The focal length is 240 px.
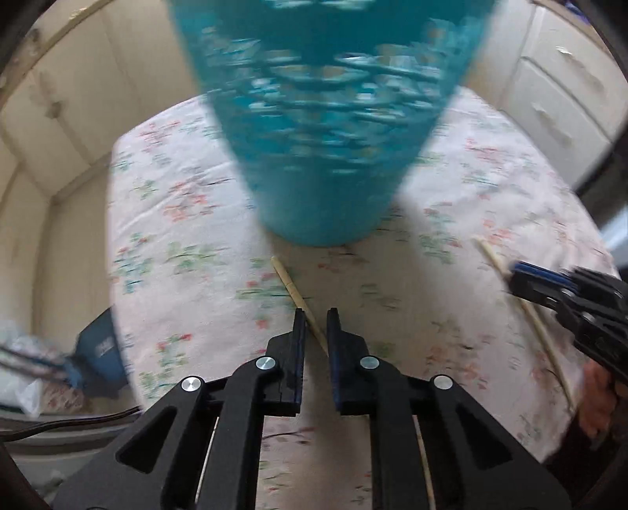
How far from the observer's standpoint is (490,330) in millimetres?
132

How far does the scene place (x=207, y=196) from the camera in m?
0.177

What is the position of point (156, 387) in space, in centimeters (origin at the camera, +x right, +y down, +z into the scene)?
(-10.1, 8.5, 11.5)

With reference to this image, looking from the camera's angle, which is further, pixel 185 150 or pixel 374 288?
pixel 185 150

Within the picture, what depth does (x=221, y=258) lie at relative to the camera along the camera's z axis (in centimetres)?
15.5

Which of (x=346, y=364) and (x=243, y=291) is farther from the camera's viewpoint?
(x=243, y=291)

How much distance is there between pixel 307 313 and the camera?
14.0 centimetres

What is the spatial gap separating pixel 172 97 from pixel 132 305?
3.207 feet

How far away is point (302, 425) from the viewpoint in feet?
0.368

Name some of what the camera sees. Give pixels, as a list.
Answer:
- teal cut-out basket (330, 157)

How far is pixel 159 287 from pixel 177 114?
22.5 cm

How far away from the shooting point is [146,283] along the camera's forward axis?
0.475 ft

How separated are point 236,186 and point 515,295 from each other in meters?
0.239

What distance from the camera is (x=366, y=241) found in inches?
6.40

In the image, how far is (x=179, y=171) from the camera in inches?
7.43

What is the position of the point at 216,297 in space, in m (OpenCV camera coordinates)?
(-0.062, 0.027, 0.144)

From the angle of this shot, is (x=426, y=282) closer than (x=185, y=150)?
Yes

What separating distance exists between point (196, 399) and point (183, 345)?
0.085 meters
